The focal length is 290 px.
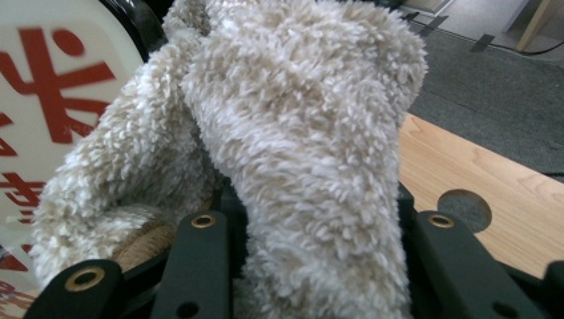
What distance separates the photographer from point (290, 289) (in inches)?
2.45

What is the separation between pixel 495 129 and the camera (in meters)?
1.059

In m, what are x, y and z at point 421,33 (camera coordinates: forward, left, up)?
(1.424, -0.692, 0.622)

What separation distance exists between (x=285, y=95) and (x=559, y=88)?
1.494 m

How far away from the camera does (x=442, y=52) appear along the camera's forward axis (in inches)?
52.25

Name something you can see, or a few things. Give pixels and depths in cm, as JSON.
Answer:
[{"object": "cloth", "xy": [298, 133], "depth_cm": 7.0}]

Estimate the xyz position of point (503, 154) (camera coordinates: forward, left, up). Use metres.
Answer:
(1.000, -0.775, 0.015)

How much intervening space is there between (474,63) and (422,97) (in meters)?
0.300

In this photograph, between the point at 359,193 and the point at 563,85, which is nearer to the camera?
the point at 359,193

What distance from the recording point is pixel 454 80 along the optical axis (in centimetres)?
122.4

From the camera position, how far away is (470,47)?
4.294 feet

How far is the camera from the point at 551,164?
0.947m

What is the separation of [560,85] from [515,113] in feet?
0.716

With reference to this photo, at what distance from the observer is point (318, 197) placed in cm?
6.4

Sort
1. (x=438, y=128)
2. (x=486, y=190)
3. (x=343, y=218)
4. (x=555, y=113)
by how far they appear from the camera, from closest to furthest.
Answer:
1. (x=343, y=218)
2. (x=486, y=190)
3. (x=438, y=128)
4. (x=555, y=113)

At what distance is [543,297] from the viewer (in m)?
0.060

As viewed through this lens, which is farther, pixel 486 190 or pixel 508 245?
pixel 486 190
